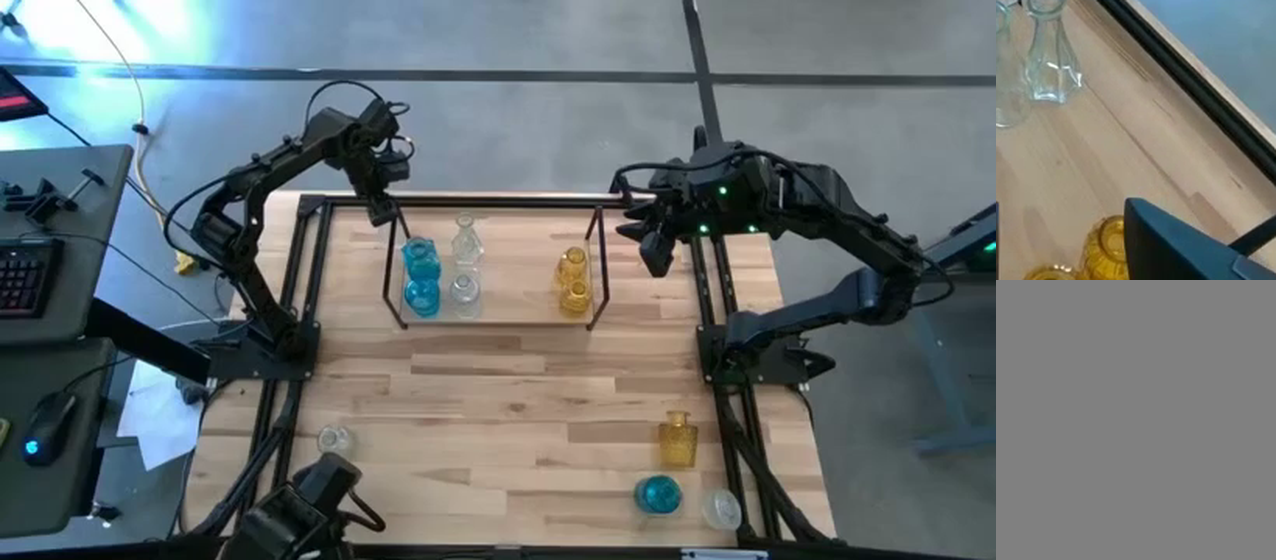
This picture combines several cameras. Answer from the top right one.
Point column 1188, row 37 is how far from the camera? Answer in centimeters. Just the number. 176.3
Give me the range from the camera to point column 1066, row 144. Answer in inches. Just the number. 19.6
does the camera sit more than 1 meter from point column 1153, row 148 No.
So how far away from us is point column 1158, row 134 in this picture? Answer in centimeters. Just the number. 56.1
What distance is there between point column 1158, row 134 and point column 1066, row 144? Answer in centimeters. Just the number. 11.8
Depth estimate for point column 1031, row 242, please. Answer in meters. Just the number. 0.439
